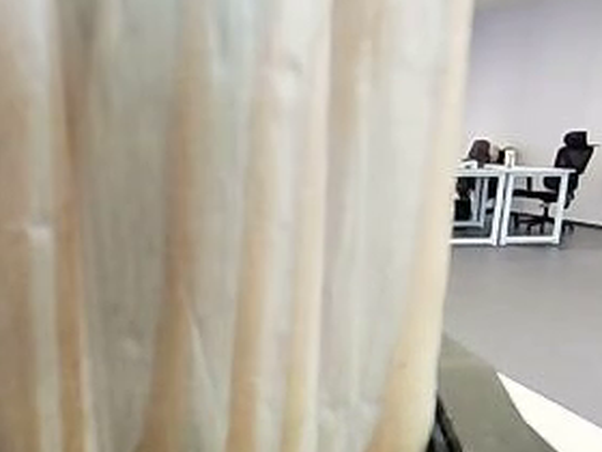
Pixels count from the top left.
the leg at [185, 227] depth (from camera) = 59 millimeters.
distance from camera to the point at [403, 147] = 64 millimeters.
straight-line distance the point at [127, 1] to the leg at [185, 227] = 20 millimeters.
